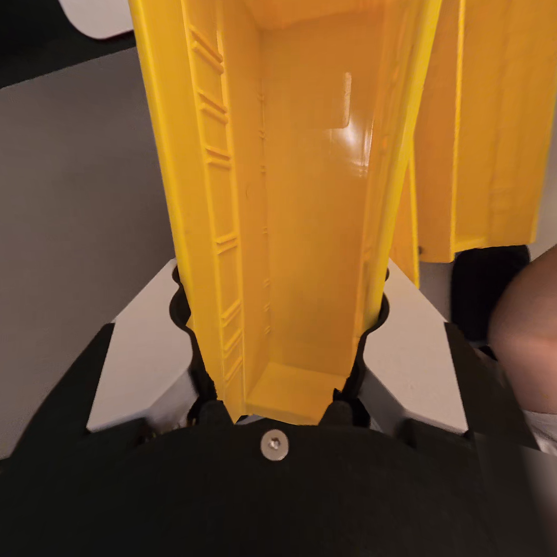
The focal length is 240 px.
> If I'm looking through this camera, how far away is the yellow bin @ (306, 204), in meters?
Around 0.182 meters.
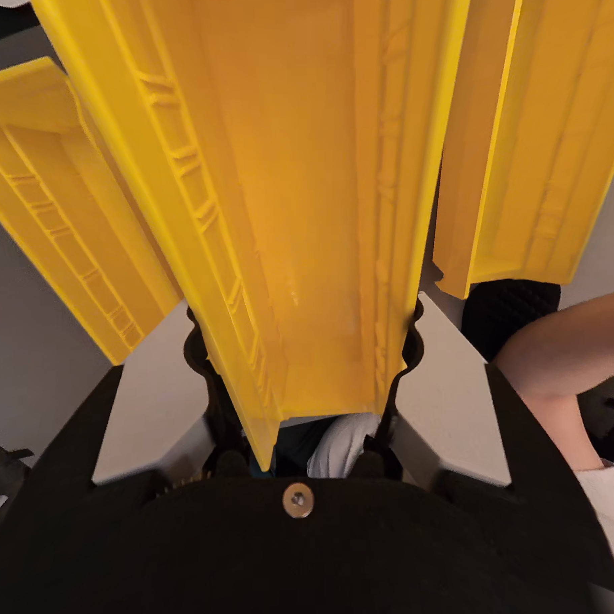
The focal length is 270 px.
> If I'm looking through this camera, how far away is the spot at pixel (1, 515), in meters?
Around 1.860 meters.
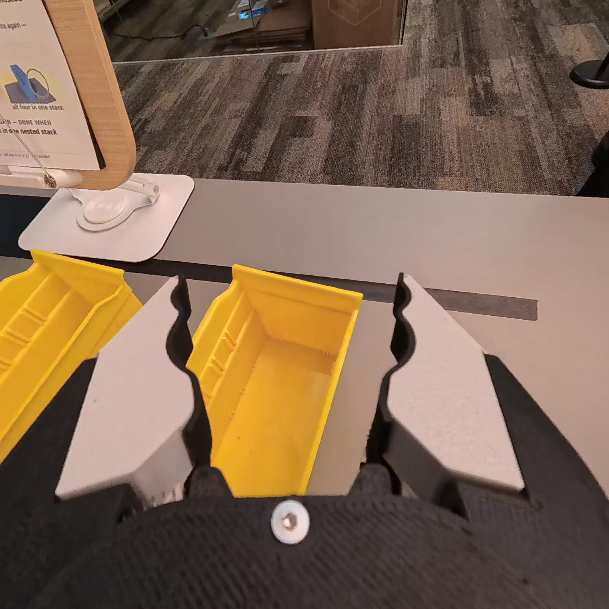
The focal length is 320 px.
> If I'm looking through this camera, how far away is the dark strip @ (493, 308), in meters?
Around 0.330 meters.
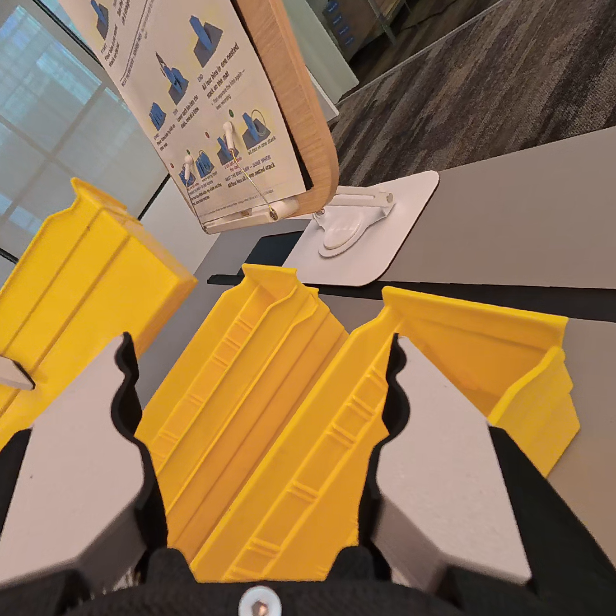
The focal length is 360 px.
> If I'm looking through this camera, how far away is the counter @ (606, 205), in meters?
Around 0.305 meters.
